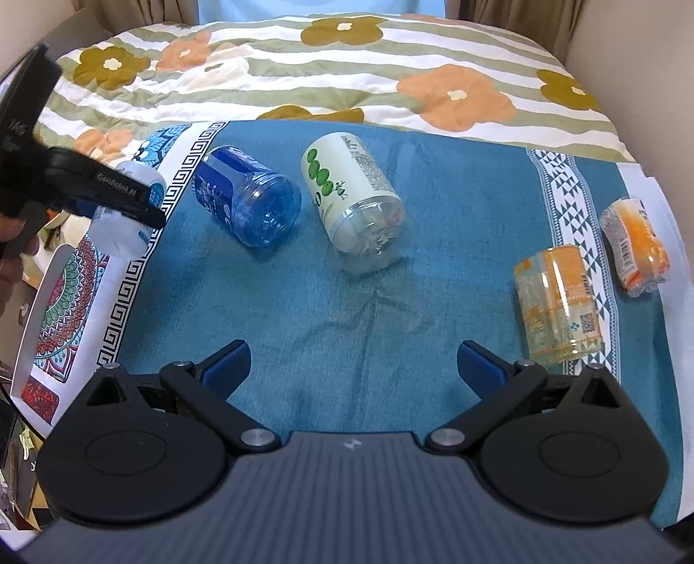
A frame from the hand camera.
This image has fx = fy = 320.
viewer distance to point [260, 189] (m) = 0.24
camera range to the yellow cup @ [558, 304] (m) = 0.19
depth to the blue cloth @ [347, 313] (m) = 0.25
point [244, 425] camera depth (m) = 0.06
